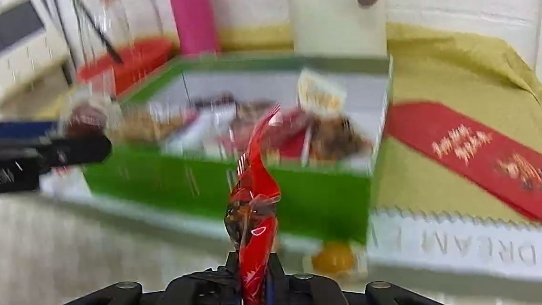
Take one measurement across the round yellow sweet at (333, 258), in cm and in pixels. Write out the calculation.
Physical size: about 3.0 cm
Opposite edges: (312, 255), (356, 263)
Apparent size = sqrt((356 - 312)^2 + (263 - 255)^2) = 45 px
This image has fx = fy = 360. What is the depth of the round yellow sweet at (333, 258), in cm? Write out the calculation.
Depth = focal length * physical size / apparent size = 360 * 3.0 / 45 = 24.0 cm
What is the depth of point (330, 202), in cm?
22.4
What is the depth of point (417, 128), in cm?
35.2
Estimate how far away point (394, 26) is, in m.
0.47
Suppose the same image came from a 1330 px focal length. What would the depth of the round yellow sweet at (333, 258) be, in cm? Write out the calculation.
Depth = focal length * physical size / apparent size = 1330 * 3.0 / 45 = 88.7 cm
